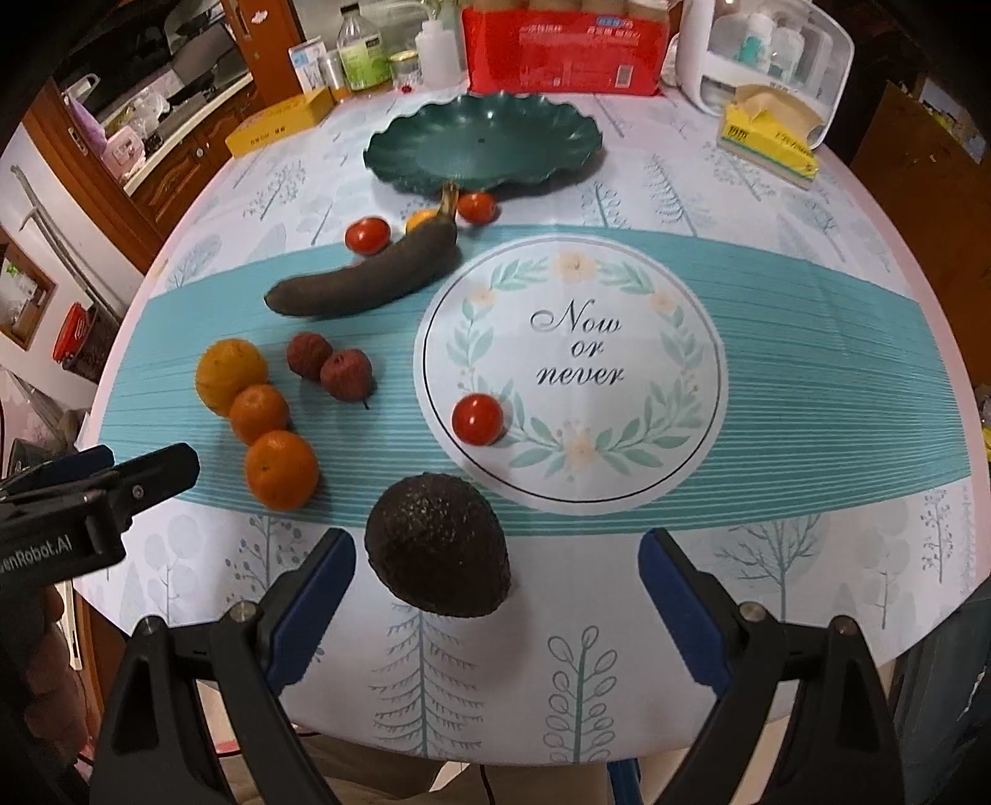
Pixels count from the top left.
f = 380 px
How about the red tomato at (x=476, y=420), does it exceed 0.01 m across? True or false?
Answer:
True.
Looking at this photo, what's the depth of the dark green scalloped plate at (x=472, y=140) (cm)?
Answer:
31.5 cm.
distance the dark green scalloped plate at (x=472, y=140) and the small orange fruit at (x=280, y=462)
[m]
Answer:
0.359 m.
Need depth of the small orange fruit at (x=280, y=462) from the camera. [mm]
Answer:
176 mm.
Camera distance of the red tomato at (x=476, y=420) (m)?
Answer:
0.190 m.
